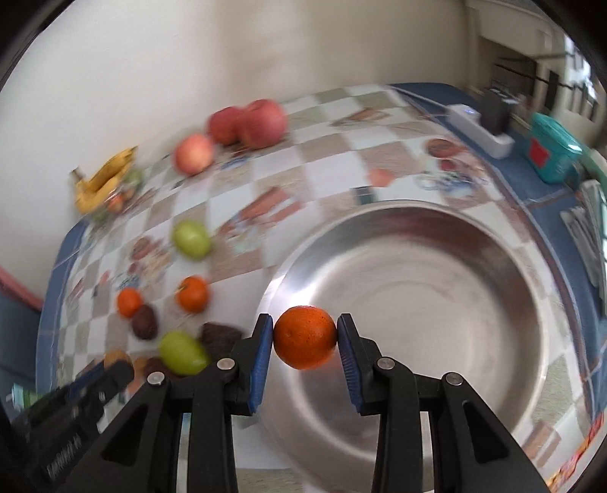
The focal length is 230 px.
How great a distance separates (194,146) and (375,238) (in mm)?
305

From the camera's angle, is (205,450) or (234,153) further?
(234,153)

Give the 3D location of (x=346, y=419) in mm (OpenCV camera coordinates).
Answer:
(33, 118, 142)

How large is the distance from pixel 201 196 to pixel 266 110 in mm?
155

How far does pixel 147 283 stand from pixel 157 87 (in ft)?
1.31

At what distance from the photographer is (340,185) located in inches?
9.68

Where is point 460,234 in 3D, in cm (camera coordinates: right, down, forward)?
(13.8, -2.3, 16.8)

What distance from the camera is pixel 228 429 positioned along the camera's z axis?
0.158 feet

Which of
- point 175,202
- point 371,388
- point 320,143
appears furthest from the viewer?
point 175,202

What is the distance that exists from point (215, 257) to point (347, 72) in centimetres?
44.9

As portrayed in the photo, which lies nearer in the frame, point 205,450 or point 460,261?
point 205,450

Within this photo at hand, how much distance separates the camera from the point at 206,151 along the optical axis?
32.4cm

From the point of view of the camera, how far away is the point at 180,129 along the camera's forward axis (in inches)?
15.97

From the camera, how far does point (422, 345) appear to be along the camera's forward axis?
0.15 meters

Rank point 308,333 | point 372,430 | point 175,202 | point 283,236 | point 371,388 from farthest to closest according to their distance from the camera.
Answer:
point 175,202, point 283,236, point 372,430, point 308,333, point 371,388

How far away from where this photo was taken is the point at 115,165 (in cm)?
32.7

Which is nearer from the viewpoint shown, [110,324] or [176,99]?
[110,324]

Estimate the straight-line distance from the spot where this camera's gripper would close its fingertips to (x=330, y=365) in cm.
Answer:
6.1

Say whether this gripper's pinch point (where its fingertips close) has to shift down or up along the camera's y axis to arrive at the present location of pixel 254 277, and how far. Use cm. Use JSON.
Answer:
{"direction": "up", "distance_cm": 2.0}

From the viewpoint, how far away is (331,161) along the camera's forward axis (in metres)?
0.27

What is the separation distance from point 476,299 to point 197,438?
20.9 cm

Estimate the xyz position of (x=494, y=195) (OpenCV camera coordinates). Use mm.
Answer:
(222, -75, 194)

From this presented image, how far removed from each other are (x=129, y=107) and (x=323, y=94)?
0.42 m

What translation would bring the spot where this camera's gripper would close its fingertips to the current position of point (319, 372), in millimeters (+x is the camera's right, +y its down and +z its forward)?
(12, 49, 36)

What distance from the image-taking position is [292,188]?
0.26m

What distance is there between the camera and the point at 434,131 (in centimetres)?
25.3

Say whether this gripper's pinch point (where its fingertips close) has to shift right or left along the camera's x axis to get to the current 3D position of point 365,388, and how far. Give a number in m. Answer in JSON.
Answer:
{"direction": "right", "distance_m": 0.020}
